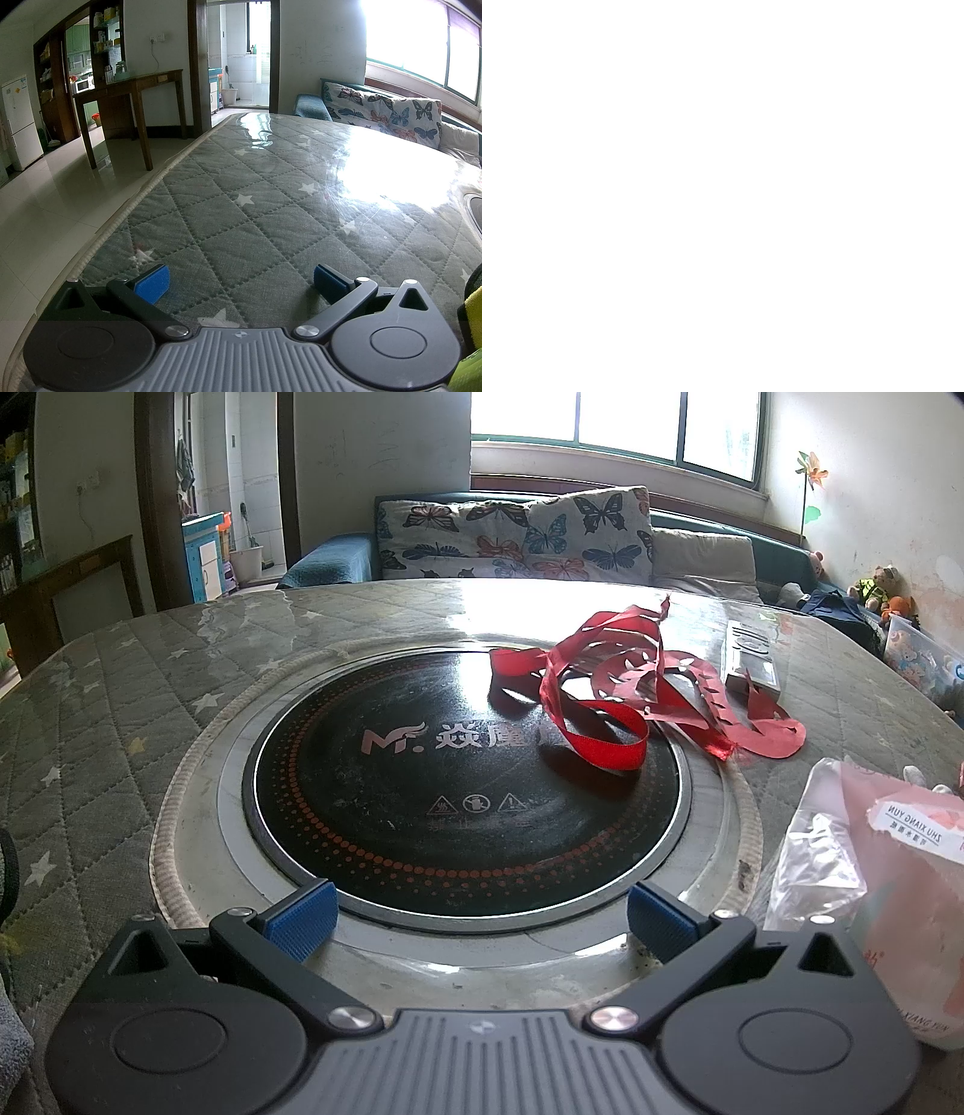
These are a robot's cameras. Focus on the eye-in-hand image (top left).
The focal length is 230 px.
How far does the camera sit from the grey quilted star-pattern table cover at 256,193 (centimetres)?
About 24.0 centimetres
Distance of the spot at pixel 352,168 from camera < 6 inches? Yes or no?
No
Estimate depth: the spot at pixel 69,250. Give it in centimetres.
About 104.5 centimetres
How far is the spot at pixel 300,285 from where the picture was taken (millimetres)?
About 149 millimetres
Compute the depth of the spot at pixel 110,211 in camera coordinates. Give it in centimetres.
About 133.5 centimetres
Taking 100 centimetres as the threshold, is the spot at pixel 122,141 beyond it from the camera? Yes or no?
Yes
